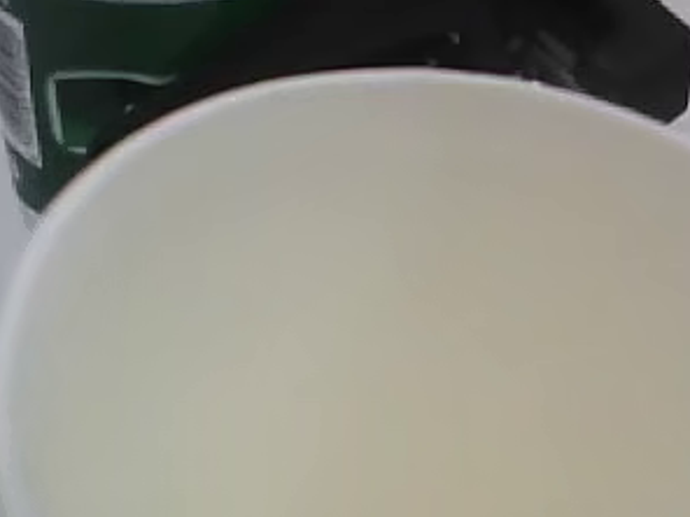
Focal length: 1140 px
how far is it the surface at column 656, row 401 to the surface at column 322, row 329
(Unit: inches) 1.3 inches
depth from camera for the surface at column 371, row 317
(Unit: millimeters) 119 millimeters
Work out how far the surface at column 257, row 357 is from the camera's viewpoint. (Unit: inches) 4.6 inches
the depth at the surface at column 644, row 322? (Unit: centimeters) 10.7 centimeters
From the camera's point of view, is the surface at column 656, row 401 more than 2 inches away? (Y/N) Y
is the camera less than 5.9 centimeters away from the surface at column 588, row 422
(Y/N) N
